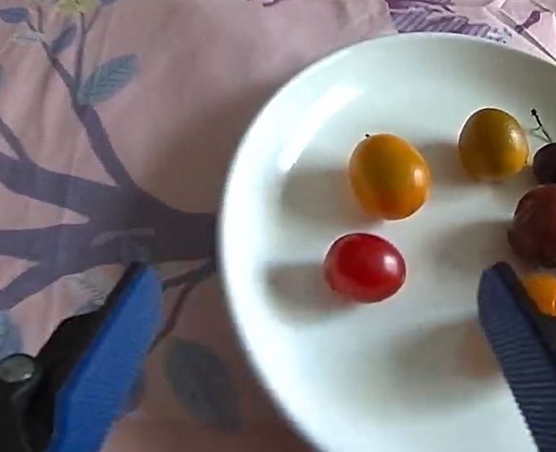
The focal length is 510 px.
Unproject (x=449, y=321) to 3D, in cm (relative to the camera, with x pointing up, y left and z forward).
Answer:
(-4.4, -7.4, 21.6)

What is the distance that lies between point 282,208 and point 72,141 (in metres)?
0.12

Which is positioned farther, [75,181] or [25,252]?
[75,181]

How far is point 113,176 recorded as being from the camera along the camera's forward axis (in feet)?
0.81

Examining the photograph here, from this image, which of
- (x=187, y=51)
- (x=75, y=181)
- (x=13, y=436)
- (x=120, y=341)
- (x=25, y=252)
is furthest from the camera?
(x=187, y=51)

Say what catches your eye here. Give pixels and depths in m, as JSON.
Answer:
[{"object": "red cherry tomato", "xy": [365, 268], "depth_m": 0.198}, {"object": "white plate", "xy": [401, 395], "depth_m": 0.198}]

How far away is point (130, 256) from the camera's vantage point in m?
0.23

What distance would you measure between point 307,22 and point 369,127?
9.7 cm

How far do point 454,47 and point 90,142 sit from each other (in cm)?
21.0

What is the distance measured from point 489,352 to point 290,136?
0.444 feet

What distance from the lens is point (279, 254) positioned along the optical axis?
8.63 inches

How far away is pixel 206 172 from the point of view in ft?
0.82

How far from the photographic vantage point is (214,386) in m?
0.20

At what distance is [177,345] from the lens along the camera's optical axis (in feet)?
0.69

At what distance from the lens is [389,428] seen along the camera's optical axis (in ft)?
0.62

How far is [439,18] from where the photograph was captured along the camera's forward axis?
0.32 m

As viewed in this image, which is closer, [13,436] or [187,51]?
[13,436]

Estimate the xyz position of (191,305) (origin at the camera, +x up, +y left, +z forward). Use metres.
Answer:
(-0.035, 0.037, 0.219)
